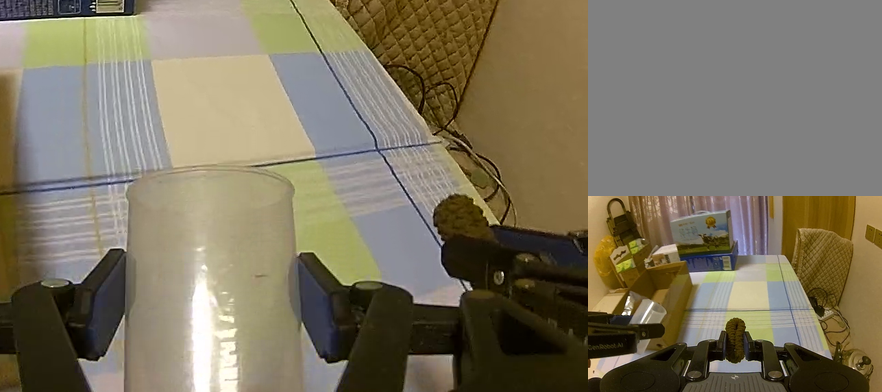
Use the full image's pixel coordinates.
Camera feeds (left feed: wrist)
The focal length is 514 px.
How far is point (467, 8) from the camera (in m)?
0.929
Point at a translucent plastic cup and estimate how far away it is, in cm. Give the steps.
Pixel: (212, 280)
Endpoints: (126, 284), (291, 284)
Span in the image = 291 − 126 = 165 px
Actual span ≈ 4.2 cm
Distance = focal length × actual span / span in the image = 514 × 4.2 / 165 = 13.1 cm
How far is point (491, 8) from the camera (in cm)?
94.0
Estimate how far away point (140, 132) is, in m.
0.491
